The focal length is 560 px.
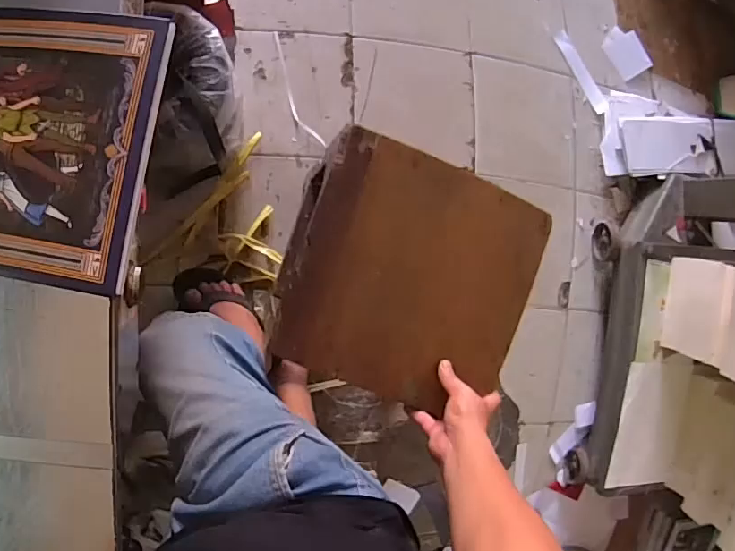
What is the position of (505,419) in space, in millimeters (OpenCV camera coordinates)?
(354, 331, 1305)

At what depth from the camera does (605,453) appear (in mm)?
1220

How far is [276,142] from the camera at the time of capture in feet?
3.736

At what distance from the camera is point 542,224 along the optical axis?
68.8 centimetres

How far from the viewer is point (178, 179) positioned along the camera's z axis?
108.1cm

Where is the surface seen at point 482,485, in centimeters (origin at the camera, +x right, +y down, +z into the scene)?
(12.0, 19.1, 50.1)

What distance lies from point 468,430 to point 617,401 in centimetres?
81.1

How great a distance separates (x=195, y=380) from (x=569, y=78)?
112.7 centimetres

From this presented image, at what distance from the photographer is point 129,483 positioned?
0.804 m

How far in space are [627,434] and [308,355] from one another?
3.050ft

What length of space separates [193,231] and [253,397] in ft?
2.129

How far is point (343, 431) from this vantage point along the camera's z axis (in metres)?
1.238

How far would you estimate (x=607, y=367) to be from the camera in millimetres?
1244

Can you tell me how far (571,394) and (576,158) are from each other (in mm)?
558

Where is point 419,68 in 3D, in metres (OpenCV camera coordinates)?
(0.141, -0.454, 1.181)

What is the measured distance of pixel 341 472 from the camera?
0.491 m

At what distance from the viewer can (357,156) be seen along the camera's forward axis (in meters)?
0.645

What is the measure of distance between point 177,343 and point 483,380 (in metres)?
0.386
